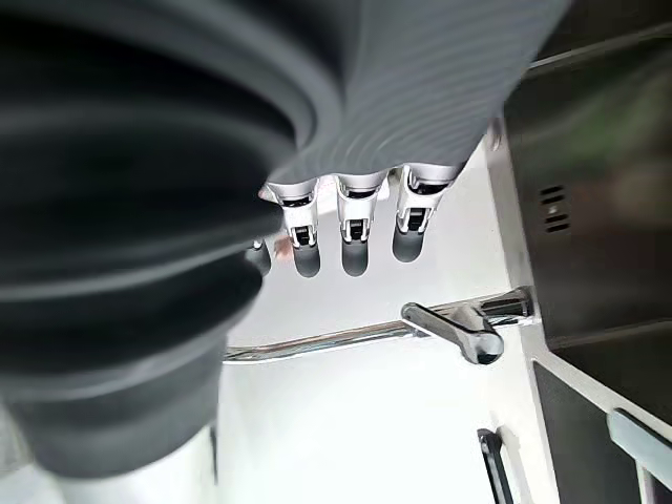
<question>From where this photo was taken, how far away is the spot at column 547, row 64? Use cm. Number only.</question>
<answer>29.3</answer>
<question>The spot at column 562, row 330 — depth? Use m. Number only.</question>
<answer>0.335</answer>
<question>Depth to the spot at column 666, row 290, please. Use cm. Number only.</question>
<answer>31.3</answer>
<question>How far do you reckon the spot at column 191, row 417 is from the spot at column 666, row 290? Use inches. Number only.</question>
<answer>17.0</answer>
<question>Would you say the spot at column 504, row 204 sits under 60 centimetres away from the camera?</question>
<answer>yes</answer>
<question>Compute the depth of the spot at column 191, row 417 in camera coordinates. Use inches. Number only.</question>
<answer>2.9</answer>
